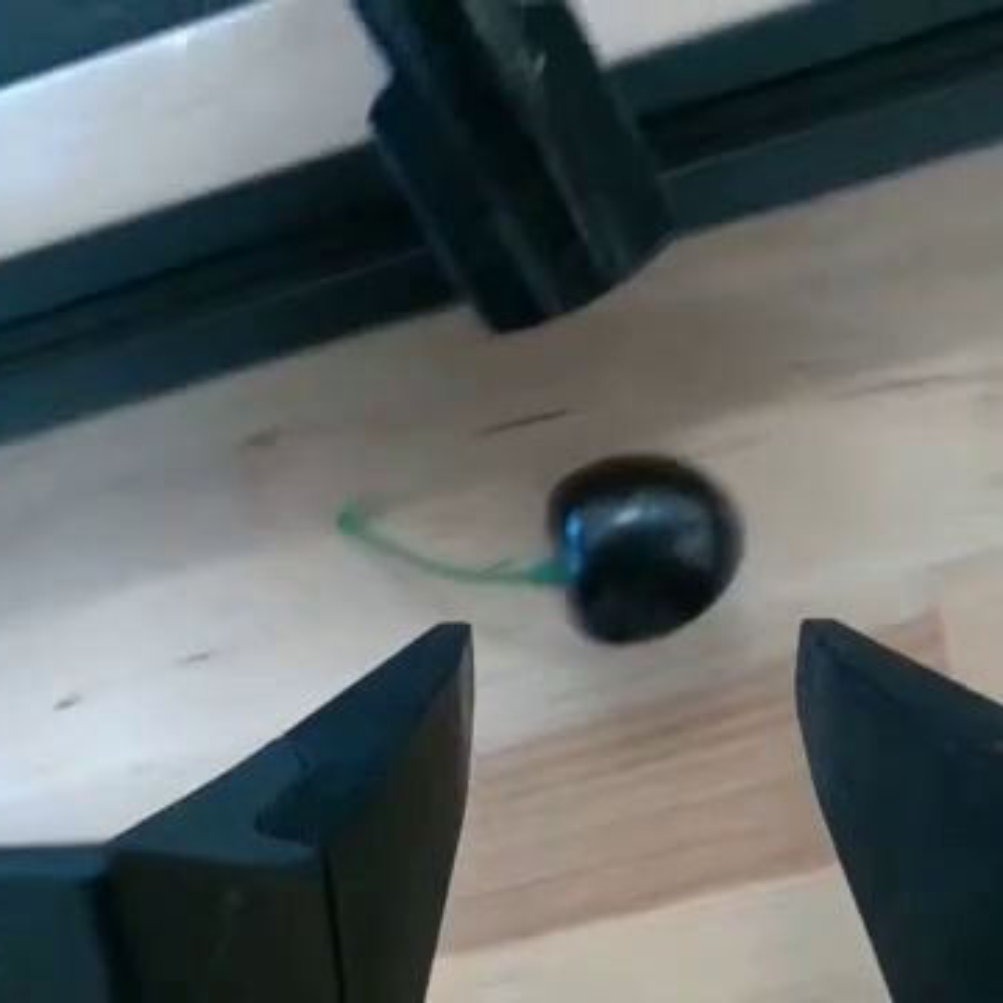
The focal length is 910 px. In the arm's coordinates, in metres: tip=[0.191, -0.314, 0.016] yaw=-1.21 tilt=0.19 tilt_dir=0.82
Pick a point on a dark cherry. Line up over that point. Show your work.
Dark cherry: at (642, 547)
Going straight down, the gripper lands at: (649, 638)
Gap right in the image ≈ -0.002 m
Gap up in the image ≈ 0.012 m
Image right, in the arm's axes = (cos(yaw), sin(yaw)) = (cos(-1.21), sin(-1.21)) = (0.353, -0.936)
Image up, in the arm's axes = (-sin(yaw), cos(yaw)) = (0.936, 0.353)
Move = gap right × image right + gap up × image up = -0.002 × (0.353, -0.936) + 0.012 × (0.936, 0.353) = (0.011, 0.006) m
Goal = tip + move = (0.191, -0.314) + (0.011, 0.006) = (0.202, -0.308) m
Length of the move = √(0.011² + 0.006²) = 0.013 m
Lined up before the move (within 0.02 m)? 0.013 < 0.02, so yes
